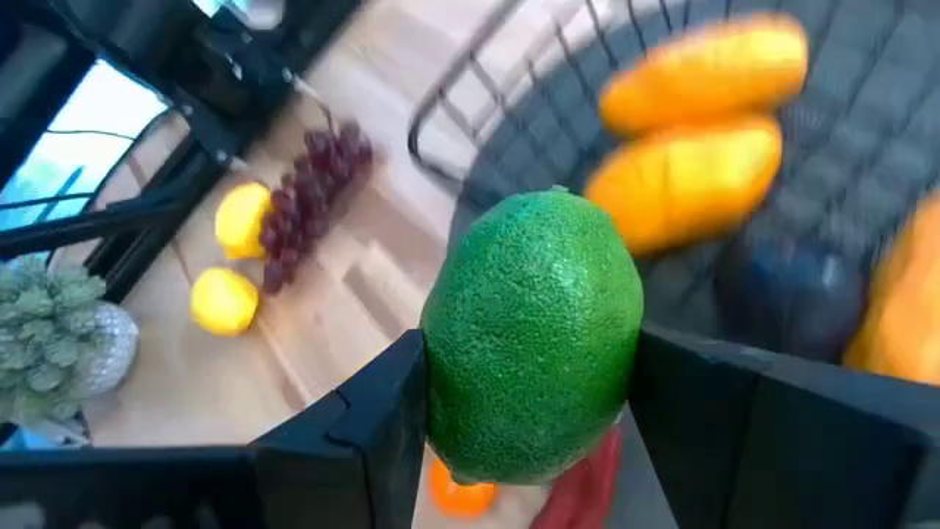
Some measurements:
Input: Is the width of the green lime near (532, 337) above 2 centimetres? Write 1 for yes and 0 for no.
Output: 1
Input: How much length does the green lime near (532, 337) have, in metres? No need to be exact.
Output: 0.06 metres
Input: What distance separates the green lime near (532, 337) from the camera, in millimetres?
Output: 88 millimetres
